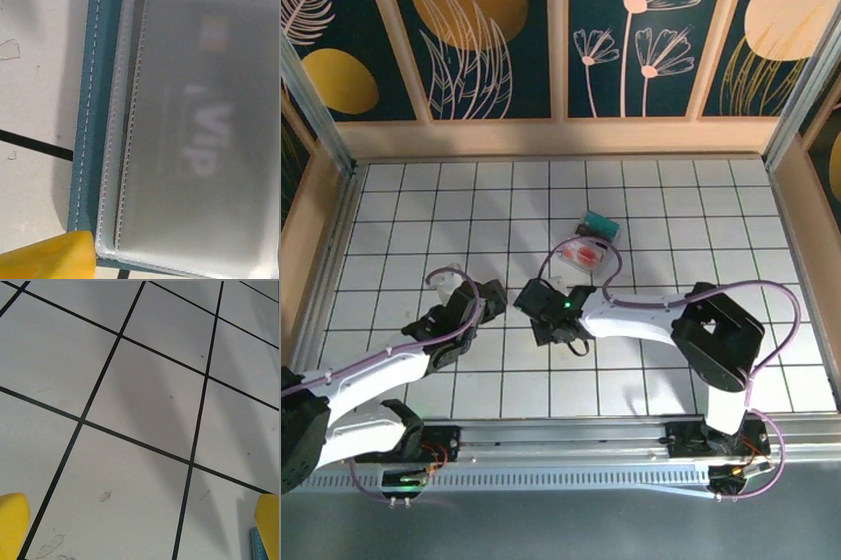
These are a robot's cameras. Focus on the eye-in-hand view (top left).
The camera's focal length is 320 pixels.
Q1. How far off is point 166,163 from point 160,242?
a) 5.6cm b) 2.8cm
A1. b

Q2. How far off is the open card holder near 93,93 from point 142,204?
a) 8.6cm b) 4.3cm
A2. b

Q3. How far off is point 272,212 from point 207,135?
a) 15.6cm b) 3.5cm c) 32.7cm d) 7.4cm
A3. b

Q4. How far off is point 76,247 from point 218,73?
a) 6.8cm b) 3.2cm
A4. a

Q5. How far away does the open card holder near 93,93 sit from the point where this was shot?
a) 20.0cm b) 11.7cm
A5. b

